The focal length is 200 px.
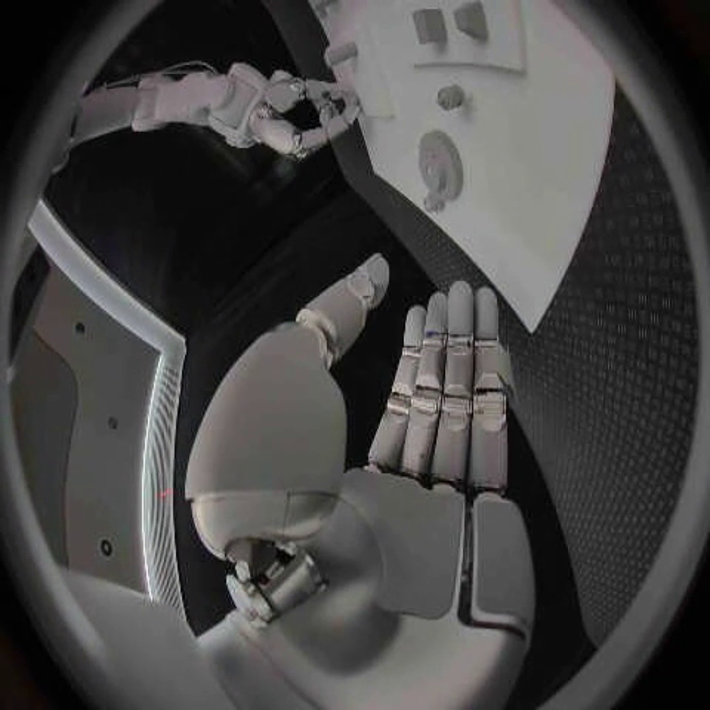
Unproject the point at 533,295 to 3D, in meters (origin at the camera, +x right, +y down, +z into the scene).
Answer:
(0.159, -0.045, 0.138)

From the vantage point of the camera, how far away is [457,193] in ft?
0.540

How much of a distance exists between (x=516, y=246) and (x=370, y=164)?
0.365m

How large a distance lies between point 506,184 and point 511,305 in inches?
4.36

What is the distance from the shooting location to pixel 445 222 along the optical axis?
0.231 meters

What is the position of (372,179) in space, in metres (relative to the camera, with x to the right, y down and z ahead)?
(0.033, -0.343, 0.415)

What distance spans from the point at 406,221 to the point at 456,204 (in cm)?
19.9

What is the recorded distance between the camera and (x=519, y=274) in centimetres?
14.4

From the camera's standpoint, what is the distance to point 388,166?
0.296 metres

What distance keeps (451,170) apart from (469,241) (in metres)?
0.077

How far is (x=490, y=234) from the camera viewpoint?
0.160 meters

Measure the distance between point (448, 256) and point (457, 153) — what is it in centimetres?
14.9

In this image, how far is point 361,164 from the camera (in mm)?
415

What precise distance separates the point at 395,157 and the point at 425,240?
0.421ft

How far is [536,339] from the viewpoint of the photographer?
163 millimetres

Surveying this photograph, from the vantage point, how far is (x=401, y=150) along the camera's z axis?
0.225 m

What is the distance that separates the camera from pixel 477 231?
178 mm

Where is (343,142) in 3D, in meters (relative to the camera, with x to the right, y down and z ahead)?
(-0.039, -0.465, 0.425)
